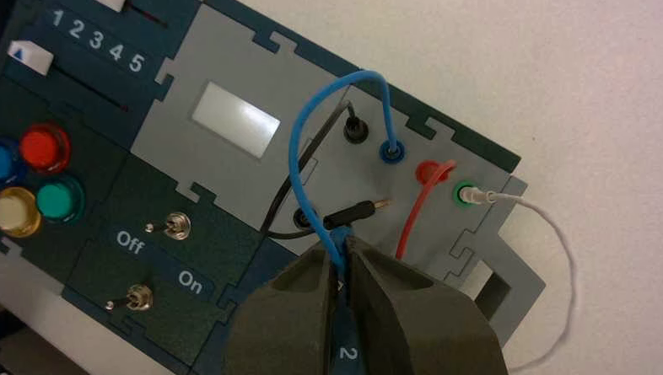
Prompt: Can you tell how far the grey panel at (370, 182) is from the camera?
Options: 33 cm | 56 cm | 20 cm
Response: 20 cm

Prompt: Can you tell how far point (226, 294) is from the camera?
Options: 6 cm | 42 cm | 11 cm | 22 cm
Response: 22 cm

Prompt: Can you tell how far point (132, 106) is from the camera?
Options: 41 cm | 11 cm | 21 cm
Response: 21 cm

